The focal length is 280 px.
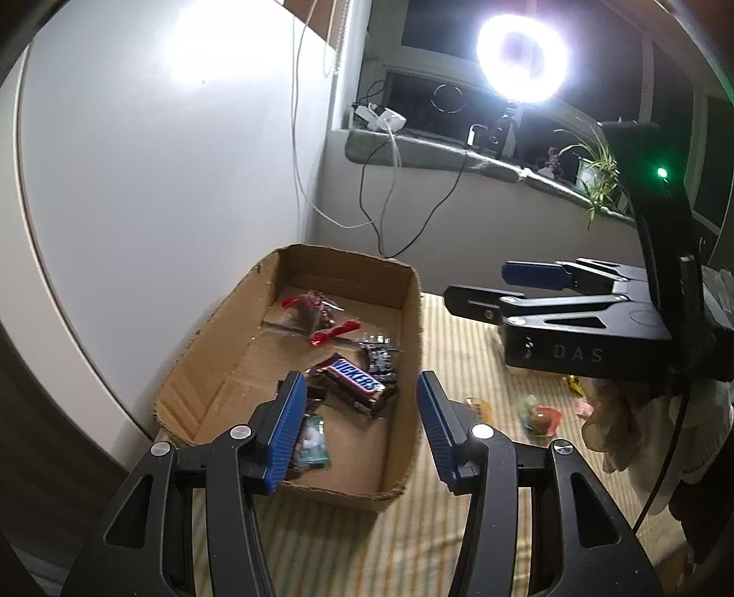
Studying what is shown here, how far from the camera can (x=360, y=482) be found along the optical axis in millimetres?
177

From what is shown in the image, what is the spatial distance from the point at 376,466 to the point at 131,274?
231 mm

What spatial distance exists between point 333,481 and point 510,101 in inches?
35.16

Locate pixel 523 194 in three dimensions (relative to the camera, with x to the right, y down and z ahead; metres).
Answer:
(0.394, -0.269, 0.567)

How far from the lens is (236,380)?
0.767 ft

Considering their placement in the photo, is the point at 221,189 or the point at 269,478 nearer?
the point at 269,478

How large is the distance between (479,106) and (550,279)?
4.510 ft

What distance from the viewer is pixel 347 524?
0.15 metres

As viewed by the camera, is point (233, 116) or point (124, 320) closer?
point (124, 320)

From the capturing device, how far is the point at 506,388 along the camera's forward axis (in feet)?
0.89

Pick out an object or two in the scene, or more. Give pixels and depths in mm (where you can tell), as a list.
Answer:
- red-ended candy packet (318,315): 275 mm
- dark wrapper (378,356): 272 mm
- teal packet (312,443): 192 mm
- cardboard box (410,367)

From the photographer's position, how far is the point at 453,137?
1198mm

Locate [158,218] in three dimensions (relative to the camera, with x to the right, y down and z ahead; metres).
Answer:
(-0.157, -0.067, 0.169)

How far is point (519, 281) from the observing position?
0.19 meters

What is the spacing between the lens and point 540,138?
1.02m

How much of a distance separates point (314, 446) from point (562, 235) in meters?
0.77

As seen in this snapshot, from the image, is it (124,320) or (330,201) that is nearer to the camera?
(124,320)

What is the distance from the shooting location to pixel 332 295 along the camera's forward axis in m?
0.36
